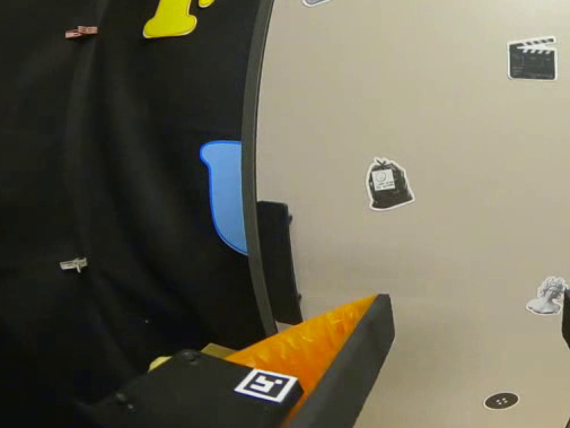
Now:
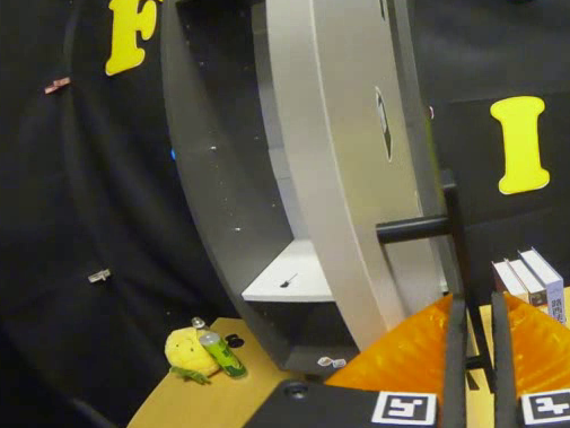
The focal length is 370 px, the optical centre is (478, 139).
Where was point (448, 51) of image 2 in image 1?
hidden
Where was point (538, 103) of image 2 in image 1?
out of view
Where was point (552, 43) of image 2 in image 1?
out of view
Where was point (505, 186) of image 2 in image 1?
out of view
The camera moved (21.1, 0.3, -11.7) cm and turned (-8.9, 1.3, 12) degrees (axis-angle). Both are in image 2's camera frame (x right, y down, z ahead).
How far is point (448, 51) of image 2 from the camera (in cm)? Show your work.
Match in image 1: hidden, so can't triangulate
Depth by eye ≈ 107.7 cm
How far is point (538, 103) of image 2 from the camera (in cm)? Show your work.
Match in image 1: out of view, so can't triangulate
Depth by eye ≈ 114.8 cm
